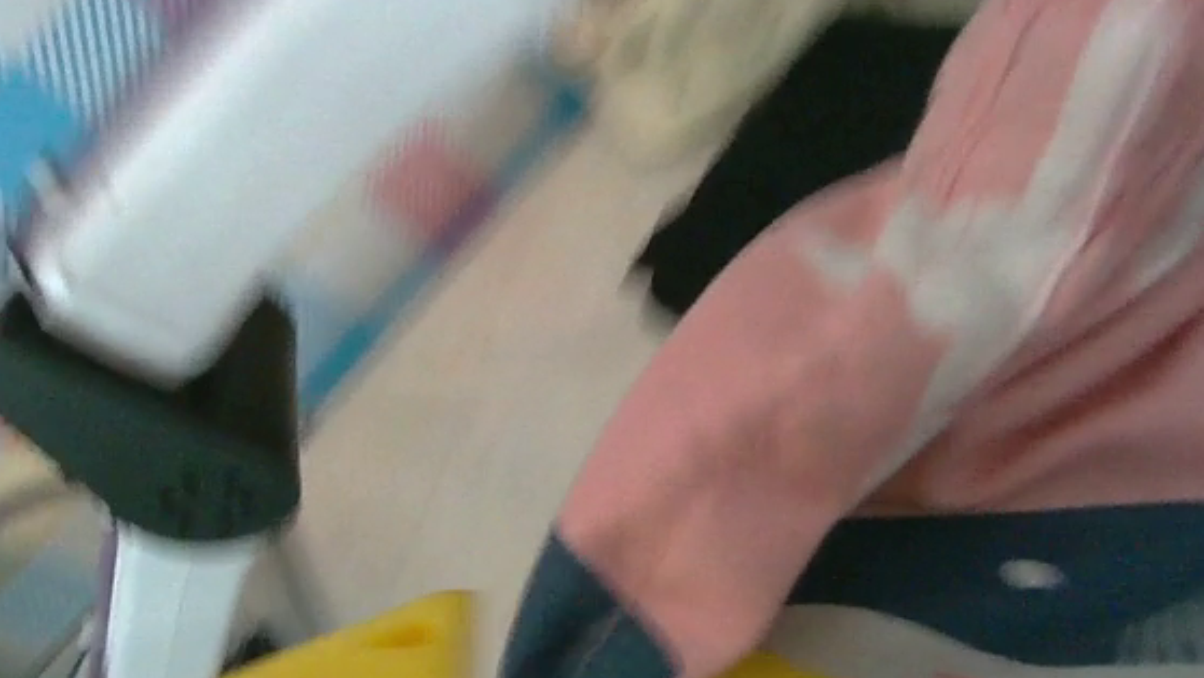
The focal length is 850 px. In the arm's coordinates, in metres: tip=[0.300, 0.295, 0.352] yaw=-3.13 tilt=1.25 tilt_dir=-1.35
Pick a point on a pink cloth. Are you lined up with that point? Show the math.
Pink cloth: pixel (967, 333)
Spot straight below the gripper: below the picture
Gap right in the picture: about 0.052 m
Gap up in the picture: about 0.006 m
Picture right, in the arm's axes = (cos(yaw), sin(yaw)) = (cos(-3.13), sin(-3.13)) = (-1.000, -0.012)
Picture up, in the arm's axes = (-sin(yaw), cos(yaw)) = (0.012, -1.000)
Move = gap right * picture right + gap up * picture up = 0.052 * (-1.000, -0.012) + 0.006 * (0.012, -1.000) = (-0.052, -0.007) m
Target = tip + move = (0.300, 0.295) + (-0.052, -0.007) = (0.248, 0.288) m
Distance to move = sqrt((-0.052)^2 + (-0.007)^2) = 0.052 m
Lined up (within 0.02 m)? 0.052 >= 0.02, so no
